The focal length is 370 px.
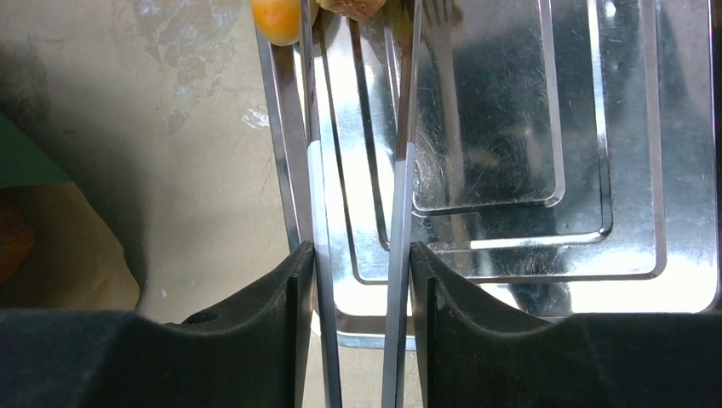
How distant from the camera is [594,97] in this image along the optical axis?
187 mm

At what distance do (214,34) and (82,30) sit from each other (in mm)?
144

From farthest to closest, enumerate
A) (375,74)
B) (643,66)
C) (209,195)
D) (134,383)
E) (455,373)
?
(209,195) → (375,74) → (643,66) → (455,373) → (134,383)

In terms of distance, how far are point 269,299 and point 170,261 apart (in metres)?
0.271

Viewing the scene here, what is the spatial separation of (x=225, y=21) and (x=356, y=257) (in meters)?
0.191

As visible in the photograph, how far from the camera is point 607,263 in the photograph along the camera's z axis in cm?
19.6

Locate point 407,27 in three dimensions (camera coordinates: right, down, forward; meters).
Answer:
(0.023, -0.107, 0.216)

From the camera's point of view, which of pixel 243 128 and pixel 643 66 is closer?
pixel 643 66

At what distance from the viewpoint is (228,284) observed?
0.294 metres

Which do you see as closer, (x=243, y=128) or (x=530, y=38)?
(x=530, y=38)

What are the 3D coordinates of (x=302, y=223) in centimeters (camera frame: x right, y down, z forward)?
(-4.5, 1.0, 25.5)

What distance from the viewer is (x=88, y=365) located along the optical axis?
3.2 centimetres

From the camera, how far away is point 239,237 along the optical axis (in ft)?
0.928

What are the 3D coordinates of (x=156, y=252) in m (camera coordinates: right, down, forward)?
(-0.185, 0.038, 0.318)

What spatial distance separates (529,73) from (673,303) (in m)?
0.141

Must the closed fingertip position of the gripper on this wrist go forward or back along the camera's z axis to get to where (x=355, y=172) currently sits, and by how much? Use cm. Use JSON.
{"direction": "forward", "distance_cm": 9.1}

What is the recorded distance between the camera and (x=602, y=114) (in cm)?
18.7

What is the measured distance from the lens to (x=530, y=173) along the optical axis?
203mm

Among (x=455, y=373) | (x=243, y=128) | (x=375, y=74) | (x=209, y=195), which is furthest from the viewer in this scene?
(x=209, y=195)

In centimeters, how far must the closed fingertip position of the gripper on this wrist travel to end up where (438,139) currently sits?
9.9

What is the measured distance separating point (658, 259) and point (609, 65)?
103mm

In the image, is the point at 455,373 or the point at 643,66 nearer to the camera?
the point at 455,373

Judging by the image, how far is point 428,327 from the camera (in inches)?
3.88

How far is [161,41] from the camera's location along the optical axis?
11.09 inches

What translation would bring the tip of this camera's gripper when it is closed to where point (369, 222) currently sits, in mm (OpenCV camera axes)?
(3, -7, 92)

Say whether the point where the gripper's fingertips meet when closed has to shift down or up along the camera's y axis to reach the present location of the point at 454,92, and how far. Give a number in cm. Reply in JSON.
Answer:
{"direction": "up", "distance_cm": 8.3}

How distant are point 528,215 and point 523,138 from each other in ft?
0.141
